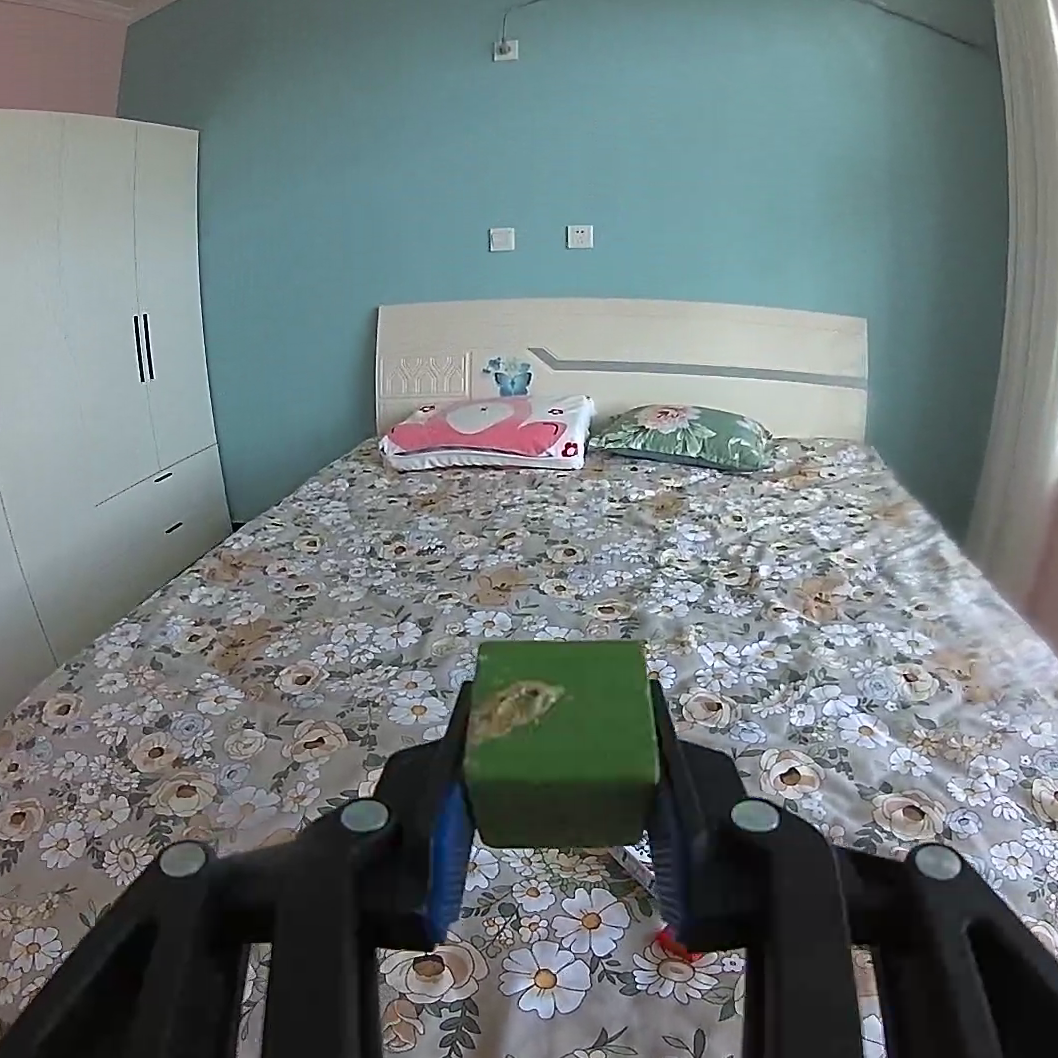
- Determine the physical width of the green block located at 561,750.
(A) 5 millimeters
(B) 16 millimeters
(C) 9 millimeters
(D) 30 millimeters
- D
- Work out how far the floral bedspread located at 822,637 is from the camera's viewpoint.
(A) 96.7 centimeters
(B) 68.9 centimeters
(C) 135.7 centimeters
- A
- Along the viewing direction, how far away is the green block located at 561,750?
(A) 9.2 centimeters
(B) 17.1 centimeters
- A
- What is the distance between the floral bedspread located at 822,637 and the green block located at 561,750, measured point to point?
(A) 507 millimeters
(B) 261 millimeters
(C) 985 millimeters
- C
